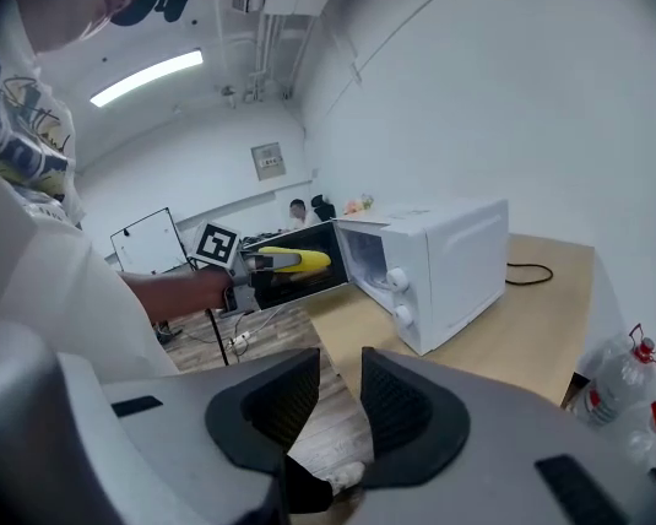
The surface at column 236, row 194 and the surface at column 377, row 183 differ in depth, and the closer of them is the surface at column 377, row 183.
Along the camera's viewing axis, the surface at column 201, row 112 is 2.25 meters out.
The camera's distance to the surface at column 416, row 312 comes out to 0.28 meters.
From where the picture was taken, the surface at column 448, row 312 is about 0.29 meters away.
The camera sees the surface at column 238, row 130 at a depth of 2.54 meters.
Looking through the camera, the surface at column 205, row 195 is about 2.64 meters away.
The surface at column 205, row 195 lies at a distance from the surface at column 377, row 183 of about 2.69 meters.
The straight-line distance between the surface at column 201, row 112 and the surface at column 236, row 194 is 1.59 meters.
